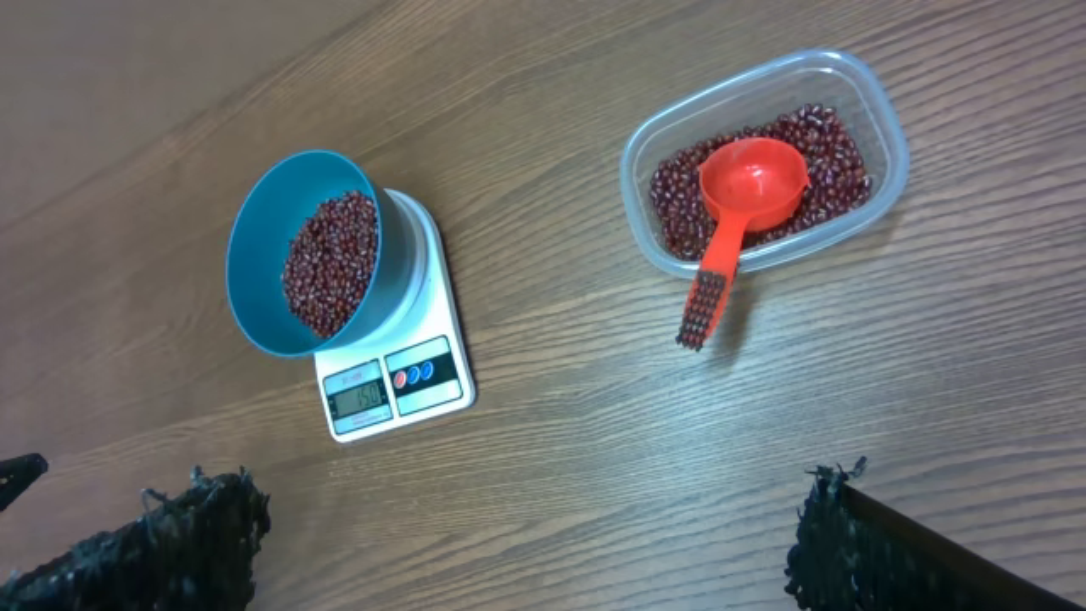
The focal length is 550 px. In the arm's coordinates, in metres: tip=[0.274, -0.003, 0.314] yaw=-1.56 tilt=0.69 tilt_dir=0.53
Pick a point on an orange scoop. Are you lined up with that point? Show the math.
Orange scoop: at (752, 179)
Spot straight below the gripper: (714, 418)
Offset right in the image ≈ 0.035 m
Offset up in the image ≈ 0.158 m
Image right, in the arm's axes = (cos(yaw), sin(yaw)) = (cos(-1.56), sin(-1.56)) = (0.011, -1.000)
Image up, in the arm's axes = (-sin(yaw), cos(yaw)) = (1.000, 0.011)
Move = offset right * image right + offset up * image up = 0.035 * (0.011, -1.000) + 0.158 * (1.000, 0.011) = (0.158, -0.033) m
Goal = tip + move = (0.274, -0.003) + (0.158, -0.033) = (0.432, -0.036) m
Length of the move = sqrt(0.158^2 + (-0.033)^2) = 0.161 m
Lined up (within 0.02 m)? 0.161 >= 0.02, so no
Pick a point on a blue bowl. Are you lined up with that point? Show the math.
Blue bowl: at (314, 175)
Spot straight below the gripper: (714, 418)
Offset right in the image ≈ -0.314 m
Offset up in the image ≈ 0.201 m
Image right, in the arm's axes = (cos(yaw), sin(yaw)) = (cos(-1.56), sin(-1.56)) = (0.011, -1.000)
Image up, in the arm's axes = (-sin(yaw), cos(yaw)) = (1.000, 0.011)
Move = offset right * image right + offset up * image up = -0.314 * (0.011, -1.000) + 0.201 * (1.000, 0.011) = (0.198, 0.316) m
Goal = tip + move = (0.274, -0.003) + (0.198, 0.316) = (0.472, 0.313) m
Length of the move = sqrt(0.198^2 + 0.316^2) = 0.373 m
Lined up (within 0.02 m)? 0.373 >= 0.02, so no
